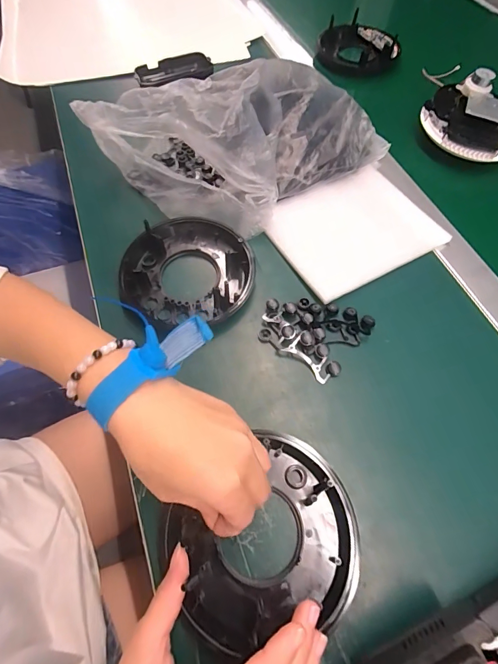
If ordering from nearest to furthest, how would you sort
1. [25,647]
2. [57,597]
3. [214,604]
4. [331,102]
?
1. [214,604]
2. [25,647]
3. [57,597]
4. [331,102]

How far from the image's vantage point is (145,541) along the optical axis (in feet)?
0.94

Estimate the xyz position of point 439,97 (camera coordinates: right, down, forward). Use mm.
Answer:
(240, -300, 450)

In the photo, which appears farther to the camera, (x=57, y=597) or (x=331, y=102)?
(x=331, y=102)

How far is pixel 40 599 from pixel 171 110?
1.578 ft

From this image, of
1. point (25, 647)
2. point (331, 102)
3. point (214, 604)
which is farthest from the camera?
point (331, 102)

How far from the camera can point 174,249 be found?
1.316 feet

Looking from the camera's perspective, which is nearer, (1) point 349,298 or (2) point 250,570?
(2) point 250,570

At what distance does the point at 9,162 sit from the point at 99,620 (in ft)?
2.33

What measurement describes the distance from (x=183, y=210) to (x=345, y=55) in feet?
1.37

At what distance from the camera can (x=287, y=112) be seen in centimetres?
39.8

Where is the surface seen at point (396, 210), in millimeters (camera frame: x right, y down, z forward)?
(167, -142, 420)

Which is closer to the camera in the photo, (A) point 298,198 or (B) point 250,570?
(B) point 250,570

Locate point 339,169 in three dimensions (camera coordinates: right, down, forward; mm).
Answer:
(105, -191, 417)

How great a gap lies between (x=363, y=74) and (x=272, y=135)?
304 millimetres

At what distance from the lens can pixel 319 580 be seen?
0.28 m

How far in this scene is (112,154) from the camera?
0.40 metres

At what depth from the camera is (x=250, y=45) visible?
1.850 ft

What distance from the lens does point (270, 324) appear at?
355 millimetres

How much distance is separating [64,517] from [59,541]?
0.02m

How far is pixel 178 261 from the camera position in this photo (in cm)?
39.2

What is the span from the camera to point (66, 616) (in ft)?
1.23

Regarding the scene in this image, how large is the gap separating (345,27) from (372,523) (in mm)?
692
